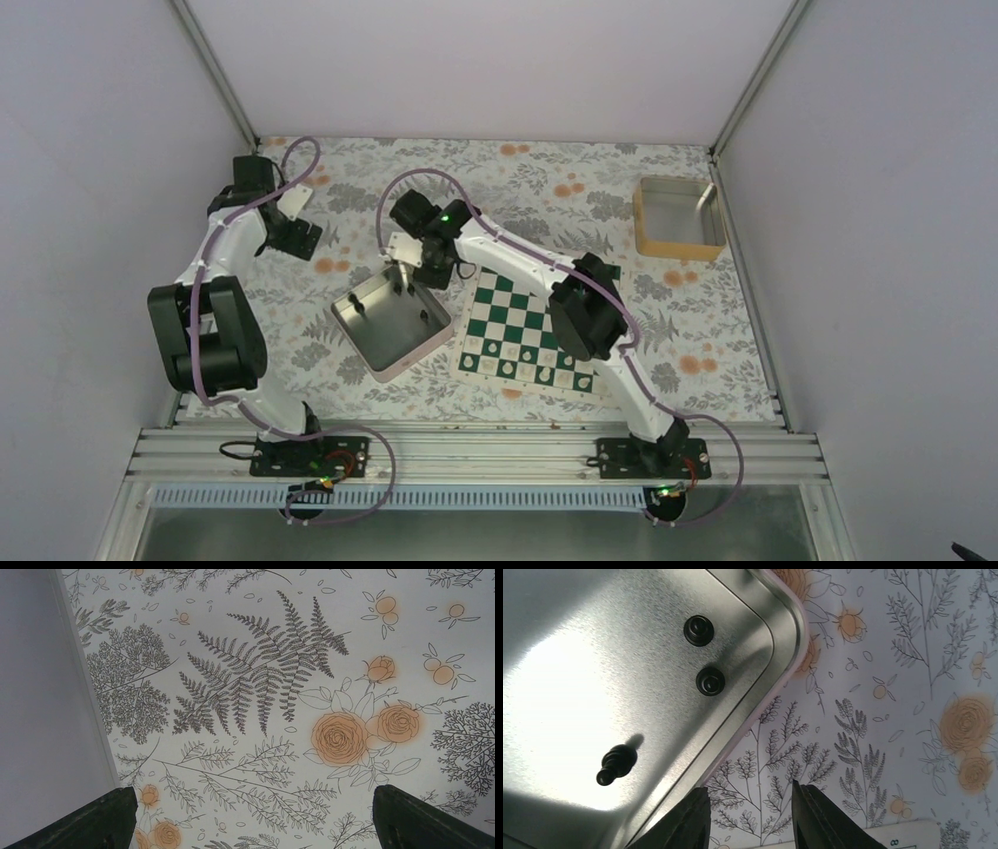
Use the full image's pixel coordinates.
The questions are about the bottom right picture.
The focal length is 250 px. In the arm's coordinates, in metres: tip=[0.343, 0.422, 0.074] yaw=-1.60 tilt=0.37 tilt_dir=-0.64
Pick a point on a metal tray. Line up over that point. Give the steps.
Metal tray: at (573, 667)
Where the gripper would land: (735, 751)
Offset right in the image ≈ -0.085 m
Offset up in the image ≈ 0.053 m
Image right, in the arm's axes = (cos(yaw), sin(yaw)) = (cos(-1.60), sin(-1.60)) = (-0.029, -1.000)
Image up, in the arm's axes = (-sin(yaw), cos(yaw)) = (1.000, -0.029)
Move = offset right × image right + offset up × image up = -0.085 × (-0.029, -1.000) + 0.053 × (1.000, -0.029) = (0.055, 0.083) m
Target = tip + move = (0.343, 0.422) + (0.055, 0.083) = (0.398, 0.505) m
Distance to move = √(0.055² + 0.083²) = 0.100 m
Lined up already (within 0.02 m)? 0.100 ≥ 0.02, so no
